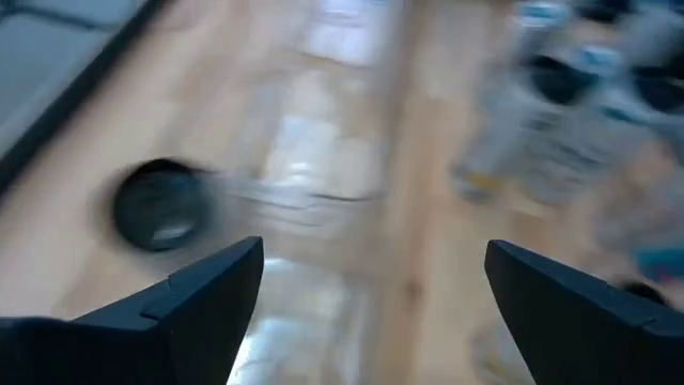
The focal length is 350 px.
Q1. Which side would I find the can at column 542, row 91 on relative to my fingers, left or right?
A1. Right.

Q2. Along the direction of approach, how far does the can at column 542, row 91 lie ahead of the tips?
A2. ~17.8cm.

Q3. Estimate the vertical offset, in the end effector's frame, from the end-effector axis to the can at column 542, row 91.
A3. 4.1cm up.

